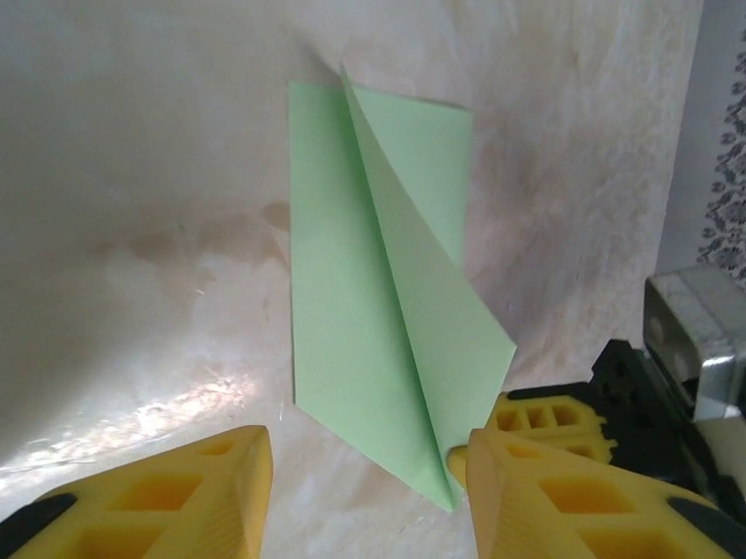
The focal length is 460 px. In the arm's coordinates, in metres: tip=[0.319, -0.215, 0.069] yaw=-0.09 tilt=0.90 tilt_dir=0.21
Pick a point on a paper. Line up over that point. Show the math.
Paper: pixel (374, 267)
Where the gripper would land: (222, 379)
Gap right in the image ≈ 0.063 m
Gap up in the image ≈ 0.023 m
Image right, in the arm's axes = (cos(yaw), sin(yaw)) = (cos(-0.09), sin(-0.09)) = (0.996, -0.090)
Image up, in the arm's axes = (-sin(yaw), cos(yaw)) = (0.090, 0.996)
Move = gap right · image right + gap up · image up = 0.063 · (0.996, -0.090) + 0.023 · (0.090, 0.996) = (0.065, 0.017) m
New position = tip + move = (0.319, -0.215) + (0.065, 0.017) = (0.384, -0.198) m
Length of the move = √(0.065² + 0.017²) = 0.067 m
Lined up already (within 0.02 m)? 0.067 ≥ 0.02, so no
